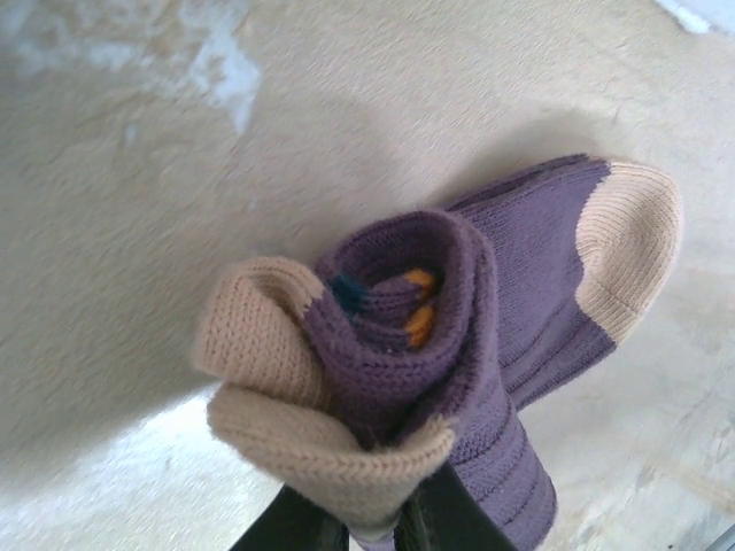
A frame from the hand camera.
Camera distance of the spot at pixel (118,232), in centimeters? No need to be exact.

9cm

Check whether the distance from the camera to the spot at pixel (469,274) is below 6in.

Yes

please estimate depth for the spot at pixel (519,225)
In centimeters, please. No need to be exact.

13cm

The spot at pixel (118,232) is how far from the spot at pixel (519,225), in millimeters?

102mm

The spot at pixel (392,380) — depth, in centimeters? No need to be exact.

7cm

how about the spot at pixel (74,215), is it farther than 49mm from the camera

Yes

